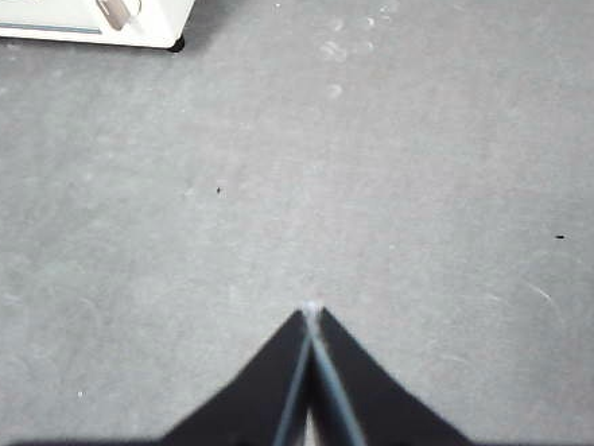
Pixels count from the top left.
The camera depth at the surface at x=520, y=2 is 515 mm.
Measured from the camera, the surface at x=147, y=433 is 384 mm away.
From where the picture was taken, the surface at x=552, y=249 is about 404 mm away.
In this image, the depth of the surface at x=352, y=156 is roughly 462 mm.
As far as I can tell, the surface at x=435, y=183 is 441 mm from the camera.
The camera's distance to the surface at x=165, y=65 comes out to 533 mm.
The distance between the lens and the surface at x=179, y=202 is 463 mm.
